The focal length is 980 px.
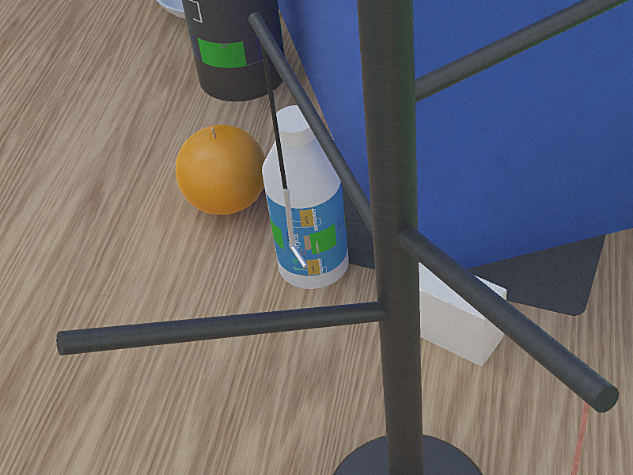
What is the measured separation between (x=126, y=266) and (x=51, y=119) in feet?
0.745

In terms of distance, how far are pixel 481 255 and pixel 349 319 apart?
323 mm

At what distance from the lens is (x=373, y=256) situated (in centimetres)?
79.3

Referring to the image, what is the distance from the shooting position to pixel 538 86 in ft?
2.171

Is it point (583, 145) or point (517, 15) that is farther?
point (583, 145)

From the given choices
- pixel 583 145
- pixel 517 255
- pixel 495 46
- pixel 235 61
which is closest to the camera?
pixel 495 46

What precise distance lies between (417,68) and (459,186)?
116 mm

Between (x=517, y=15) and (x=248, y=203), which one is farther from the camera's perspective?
(x=248, y=203)

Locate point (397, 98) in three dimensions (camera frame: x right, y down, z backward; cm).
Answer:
(3.1, -5.4, -38.2)

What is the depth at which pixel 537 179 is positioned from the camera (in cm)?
72.4

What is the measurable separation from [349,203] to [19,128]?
0.345 m

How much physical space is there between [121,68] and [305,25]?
21.6 centimetres

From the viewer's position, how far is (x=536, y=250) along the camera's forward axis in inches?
30.72

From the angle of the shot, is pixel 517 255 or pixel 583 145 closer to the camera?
pixel 583 145

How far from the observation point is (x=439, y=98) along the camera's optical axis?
0.647 m

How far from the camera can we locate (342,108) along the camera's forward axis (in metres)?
0.815

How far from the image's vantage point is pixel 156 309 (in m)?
0.775

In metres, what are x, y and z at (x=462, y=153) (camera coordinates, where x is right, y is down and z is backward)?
(0.102, -0.058, -0.687)

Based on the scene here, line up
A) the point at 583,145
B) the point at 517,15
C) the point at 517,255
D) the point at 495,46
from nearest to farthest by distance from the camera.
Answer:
1. the point at 495,46
2. the point at 517,15
3. the point at 583,145
4. the point at 517,255

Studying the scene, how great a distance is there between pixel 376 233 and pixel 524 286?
0.345 metres

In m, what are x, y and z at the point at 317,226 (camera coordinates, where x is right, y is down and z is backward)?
(0.001, -0.008, -0.727)

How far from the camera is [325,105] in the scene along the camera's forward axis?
89.9 cm

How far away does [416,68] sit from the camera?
2.052 feet
